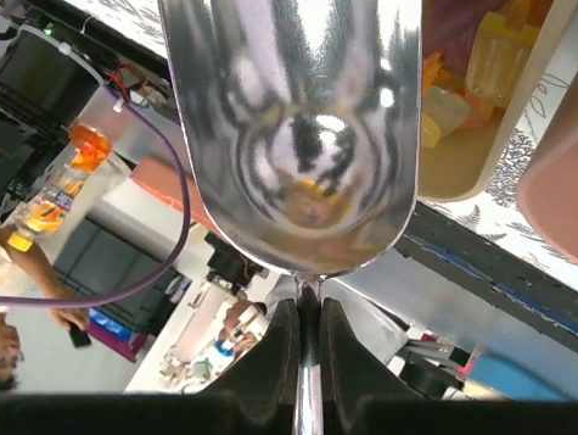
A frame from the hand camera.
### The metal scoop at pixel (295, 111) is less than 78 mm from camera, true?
no

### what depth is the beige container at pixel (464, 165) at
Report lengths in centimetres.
15.1 cm

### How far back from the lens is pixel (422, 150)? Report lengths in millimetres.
161 mm

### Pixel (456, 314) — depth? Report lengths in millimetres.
531 mm

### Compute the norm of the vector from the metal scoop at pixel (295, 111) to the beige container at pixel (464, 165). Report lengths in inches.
2.6 in

